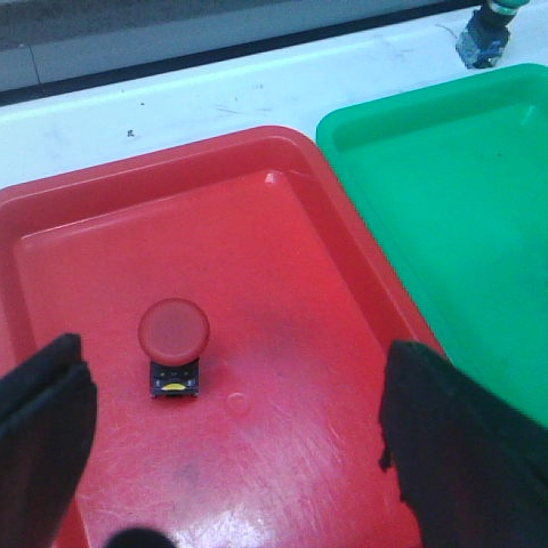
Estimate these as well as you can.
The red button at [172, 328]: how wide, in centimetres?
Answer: 3.7 centimetres, roughly.
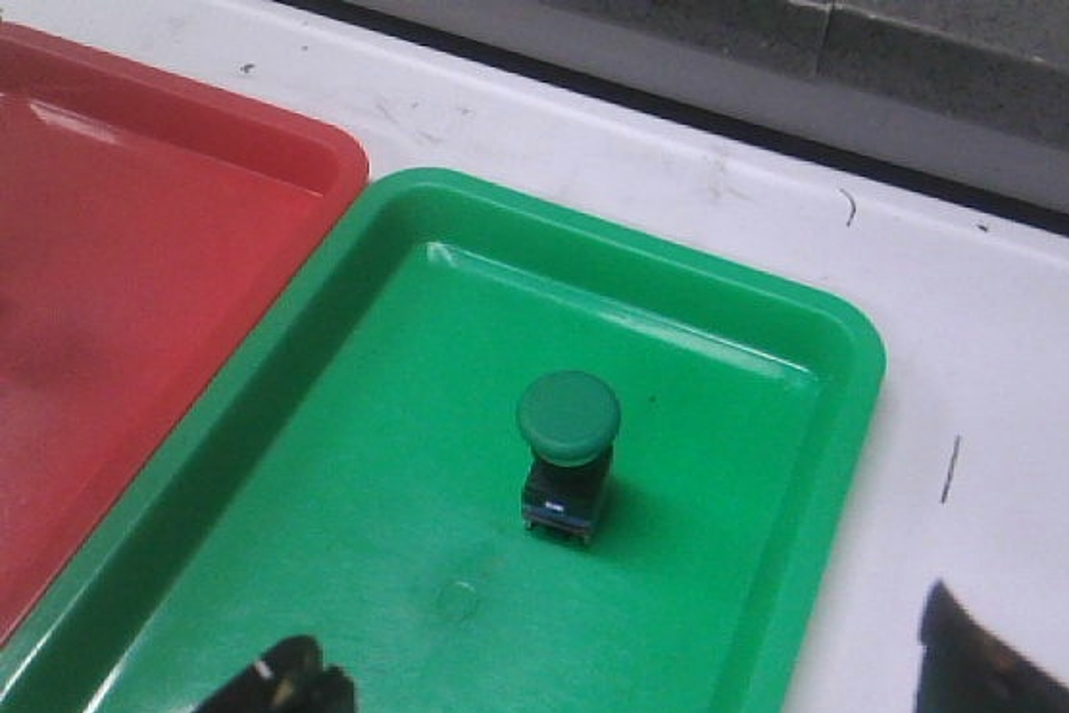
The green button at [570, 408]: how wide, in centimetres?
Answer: 3.6 centimetres, roughly.
